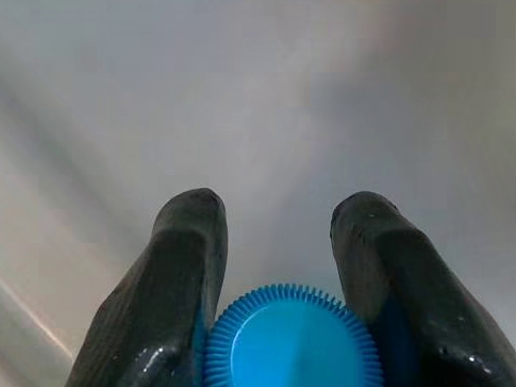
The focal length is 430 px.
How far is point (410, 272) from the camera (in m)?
0.07
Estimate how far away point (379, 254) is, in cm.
7.3
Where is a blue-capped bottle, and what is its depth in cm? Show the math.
Position in the image: (293, 368)
Opposite edges: (205, 366), (380, 366)
Apparent size = 380 - 205 = 175 px
True size ≈ 2.7 cm
Distance from the camera = focal length · true size / apparent size = 430 · 2.7 / 175 = 6.6 cm
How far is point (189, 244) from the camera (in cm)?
7.1
